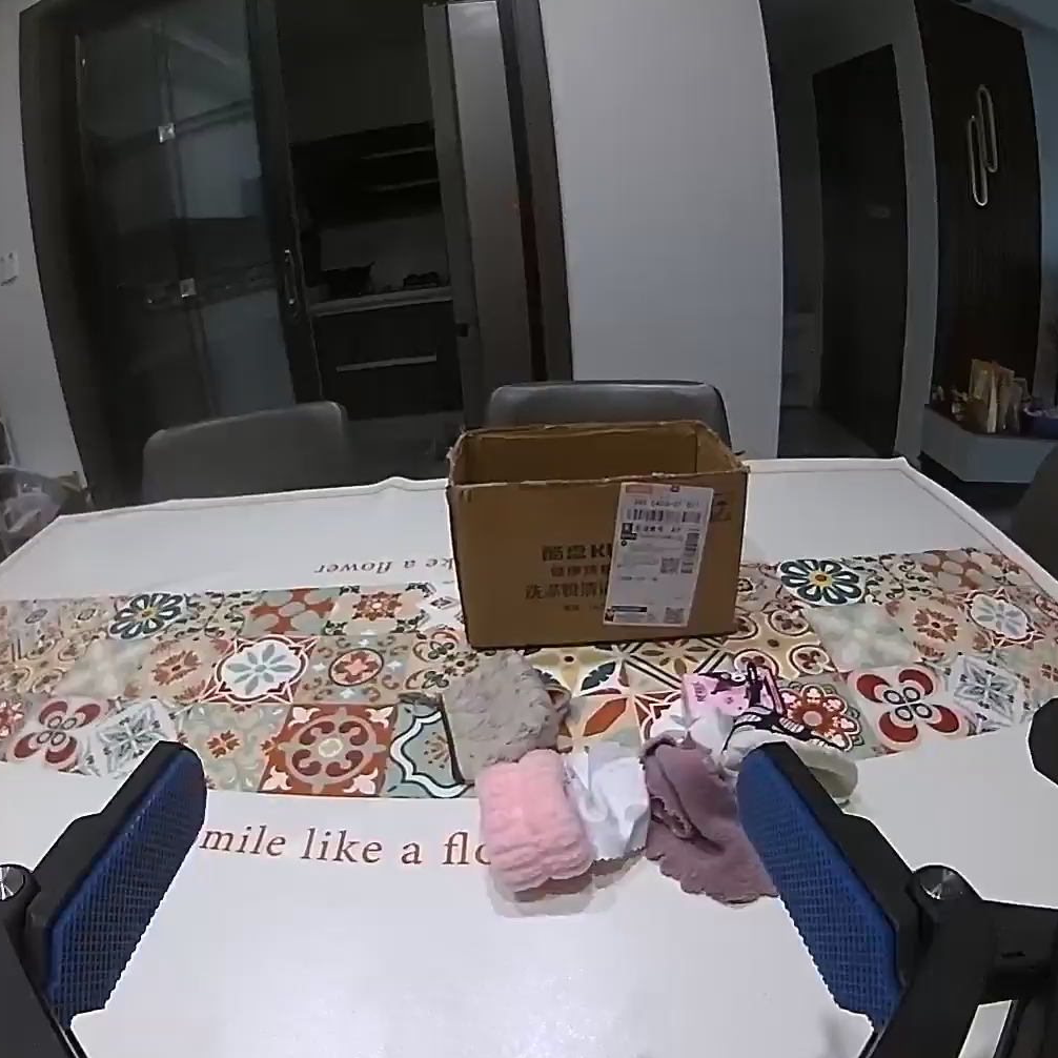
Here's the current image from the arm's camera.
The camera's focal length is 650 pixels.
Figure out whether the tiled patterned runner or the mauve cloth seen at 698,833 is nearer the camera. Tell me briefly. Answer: Looks like the mauve cloth.
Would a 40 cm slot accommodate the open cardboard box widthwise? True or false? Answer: true
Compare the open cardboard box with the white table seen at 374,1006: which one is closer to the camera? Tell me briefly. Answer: The white table sits closer.
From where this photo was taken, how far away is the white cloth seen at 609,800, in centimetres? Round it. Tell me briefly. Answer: Around 36 cm.
